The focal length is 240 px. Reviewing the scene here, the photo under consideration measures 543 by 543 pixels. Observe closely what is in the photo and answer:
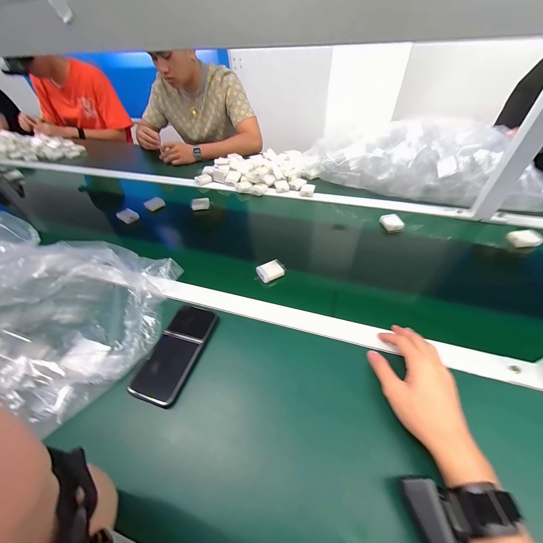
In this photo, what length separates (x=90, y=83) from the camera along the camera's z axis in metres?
1.14

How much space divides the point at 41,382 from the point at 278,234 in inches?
66.73

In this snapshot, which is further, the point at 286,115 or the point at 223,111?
the point at 286,115

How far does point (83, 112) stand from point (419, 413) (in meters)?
1.78

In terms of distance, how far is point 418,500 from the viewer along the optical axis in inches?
9.66

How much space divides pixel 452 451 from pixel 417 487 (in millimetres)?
53

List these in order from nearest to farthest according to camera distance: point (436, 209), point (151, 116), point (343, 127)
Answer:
point (436, 209) → point (151, 116) → point (343, 127)

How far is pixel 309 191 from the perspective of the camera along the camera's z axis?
2.393 ft

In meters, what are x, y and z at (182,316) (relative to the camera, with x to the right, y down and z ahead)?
(-0.163, 0.083, 0.440)

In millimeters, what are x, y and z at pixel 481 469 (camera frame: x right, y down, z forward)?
(210, 198, 240)

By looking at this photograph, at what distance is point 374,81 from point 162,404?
149.4 centimetres

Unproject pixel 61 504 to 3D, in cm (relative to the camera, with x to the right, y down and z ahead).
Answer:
(-9.5, 10.6, 10.9)

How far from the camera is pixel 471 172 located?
620mm

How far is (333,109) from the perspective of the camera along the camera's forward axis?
4.023ft

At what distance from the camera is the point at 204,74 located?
0.94m

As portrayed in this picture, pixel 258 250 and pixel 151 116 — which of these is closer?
pixel 151 116

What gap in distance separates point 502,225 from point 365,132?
904 millimetres

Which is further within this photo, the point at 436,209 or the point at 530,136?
the point at 436,209

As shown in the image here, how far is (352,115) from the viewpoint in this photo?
1.24 metres

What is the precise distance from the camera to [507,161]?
1.757ft

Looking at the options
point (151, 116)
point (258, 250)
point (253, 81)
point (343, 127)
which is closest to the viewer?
point (151, 116)

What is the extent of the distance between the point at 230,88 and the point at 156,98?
339 millimetres

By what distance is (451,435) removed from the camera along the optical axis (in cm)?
26.2
